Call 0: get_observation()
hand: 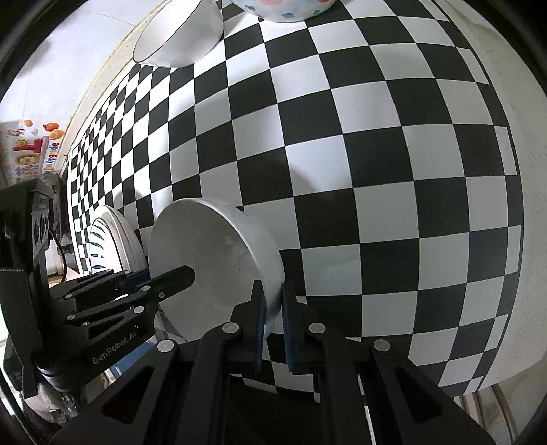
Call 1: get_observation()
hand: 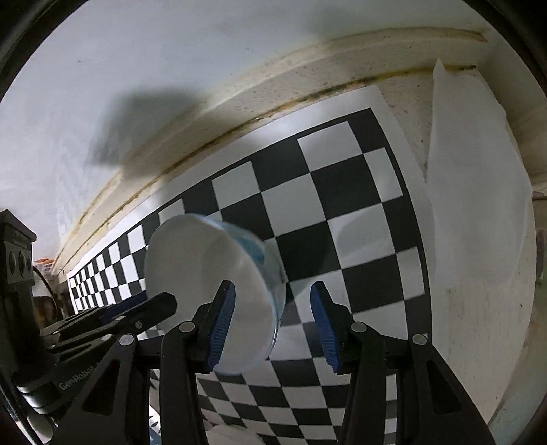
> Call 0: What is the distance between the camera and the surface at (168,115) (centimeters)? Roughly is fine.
20 centimeters, roughly.
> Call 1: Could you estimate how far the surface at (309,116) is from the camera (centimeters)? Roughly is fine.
15 centimeters or so.
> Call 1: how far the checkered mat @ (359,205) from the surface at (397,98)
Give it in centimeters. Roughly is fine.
It comes to 10 centimeters.
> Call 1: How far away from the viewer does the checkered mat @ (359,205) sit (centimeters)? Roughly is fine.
15 centimeters from the camera.
